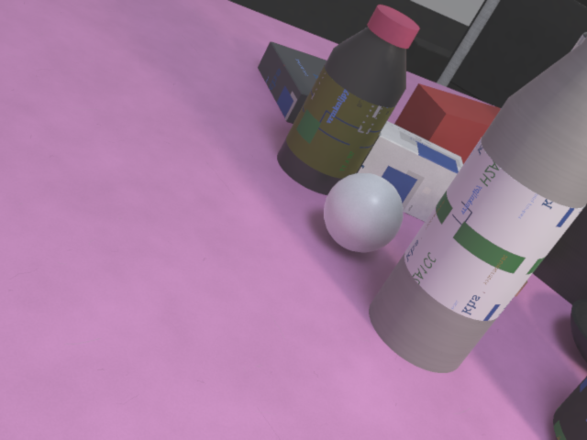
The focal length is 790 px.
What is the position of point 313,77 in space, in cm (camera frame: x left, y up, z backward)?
(-1.6, 11.2, -62.5)

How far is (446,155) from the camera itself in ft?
1.852

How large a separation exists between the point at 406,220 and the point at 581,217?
0.402 ft

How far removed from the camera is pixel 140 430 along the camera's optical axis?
0.302 metres

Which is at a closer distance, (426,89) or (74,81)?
(74,81)

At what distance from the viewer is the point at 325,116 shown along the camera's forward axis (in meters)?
0.505

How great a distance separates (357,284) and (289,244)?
46mm

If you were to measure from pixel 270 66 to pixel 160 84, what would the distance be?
0.119m

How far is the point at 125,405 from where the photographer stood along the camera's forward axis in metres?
0.308

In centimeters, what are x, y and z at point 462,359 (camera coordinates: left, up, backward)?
(-9.2, -7.6, -42.8)

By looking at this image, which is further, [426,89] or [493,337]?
[426,89]

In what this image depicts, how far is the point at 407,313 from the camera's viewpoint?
411 millimetres

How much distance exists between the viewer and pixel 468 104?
615mm

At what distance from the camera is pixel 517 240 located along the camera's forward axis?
37.7cm

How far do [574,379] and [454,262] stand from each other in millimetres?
152

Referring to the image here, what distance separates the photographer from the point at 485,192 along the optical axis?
0.376 m
